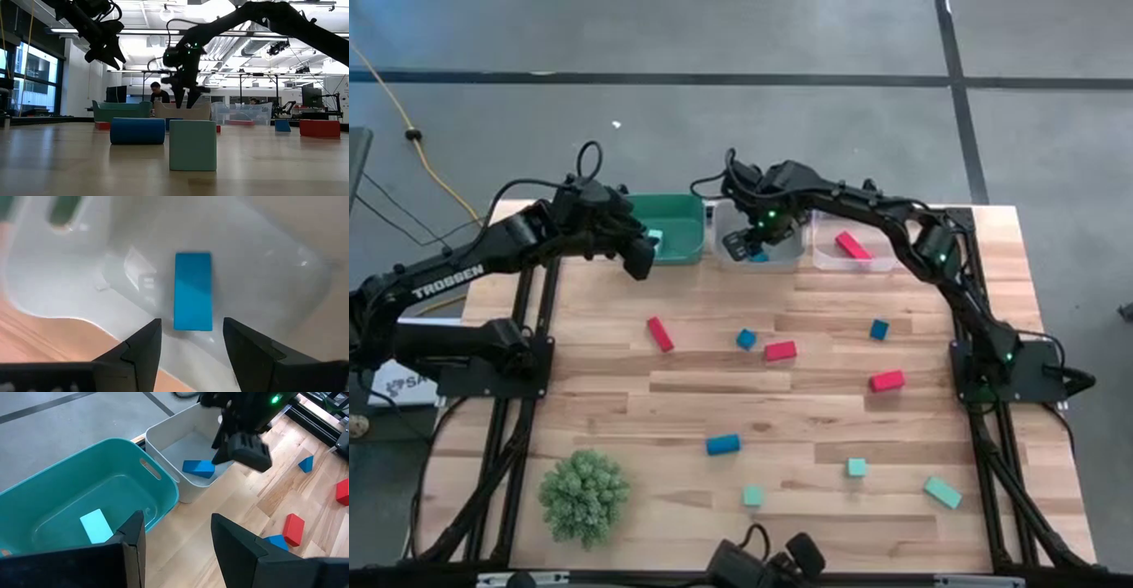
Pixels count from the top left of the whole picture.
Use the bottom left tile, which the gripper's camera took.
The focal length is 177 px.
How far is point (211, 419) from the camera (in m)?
0.38
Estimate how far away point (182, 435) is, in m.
0.40
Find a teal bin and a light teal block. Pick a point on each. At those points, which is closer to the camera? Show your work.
Teal bin: pixel (159, 495), depth: about 30.2 cm
Light teal block: pixel (95, 526), depth: about 24.4 cm
Depths: 24.4 < 30.2
Answer: light teal block
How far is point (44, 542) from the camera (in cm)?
24.9
